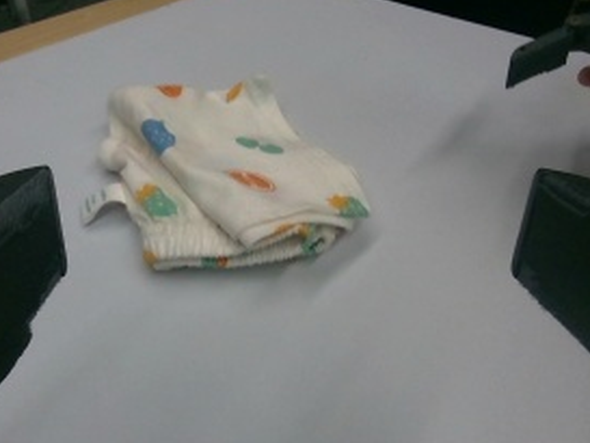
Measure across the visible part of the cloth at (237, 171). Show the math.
Actual size ~ 13.0 cm
Edge pixels: (118, 182), (342, 163)
Size in pixels = sqrt((342 - 118)**2 + (182 - 163)**2) = 225 px
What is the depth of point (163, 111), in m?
0.296
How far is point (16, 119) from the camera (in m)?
0.331
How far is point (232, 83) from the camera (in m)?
0.392
